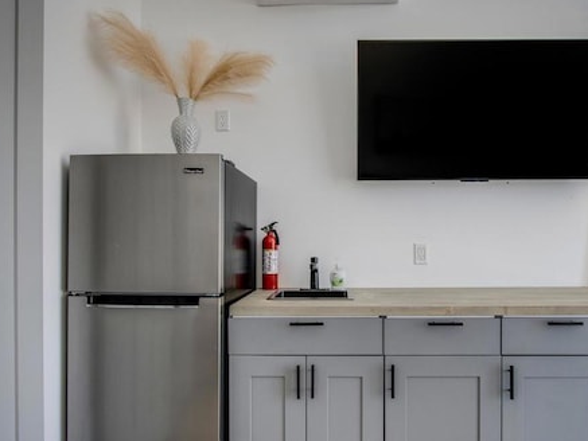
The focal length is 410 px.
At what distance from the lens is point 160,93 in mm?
2493

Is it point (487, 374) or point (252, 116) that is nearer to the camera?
point (487, 374)

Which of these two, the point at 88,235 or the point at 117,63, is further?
the point at 117,63

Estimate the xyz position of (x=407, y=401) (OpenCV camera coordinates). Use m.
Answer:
(0.47, 0.75, 1.62)

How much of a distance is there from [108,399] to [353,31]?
7.23 ft

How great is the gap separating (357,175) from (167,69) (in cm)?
110

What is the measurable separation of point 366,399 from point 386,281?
78cm

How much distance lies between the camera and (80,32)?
6.35 ft

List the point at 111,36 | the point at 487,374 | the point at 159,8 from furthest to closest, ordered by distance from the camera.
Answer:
the point at 159,8 → the point at 111,36 → the point at 487,374

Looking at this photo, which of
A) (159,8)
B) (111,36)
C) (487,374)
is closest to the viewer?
(487,374)

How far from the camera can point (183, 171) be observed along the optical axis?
1678mm

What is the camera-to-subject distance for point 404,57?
2152mm

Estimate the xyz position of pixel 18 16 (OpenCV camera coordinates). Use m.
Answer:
(-1.03, -0.76, 1.71)

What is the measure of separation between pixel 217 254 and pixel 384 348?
78 centimetres

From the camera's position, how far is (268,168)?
2.38 m

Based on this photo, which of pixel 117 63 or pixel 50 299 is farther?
pixel 117 63

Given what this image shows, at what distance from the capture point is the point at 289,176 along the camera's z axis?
7.77 ft

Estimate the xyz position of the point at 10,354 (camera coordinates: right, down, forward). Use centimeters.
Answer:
(-104, 50, 161)

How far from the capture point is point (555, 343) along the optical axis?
156cm

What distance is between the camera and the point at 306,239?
2337mm

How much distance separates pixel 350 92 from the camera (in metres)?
2.35

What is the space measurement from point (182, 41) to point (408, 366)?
2.15 m

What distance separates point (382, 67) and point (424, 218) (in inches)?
33.3
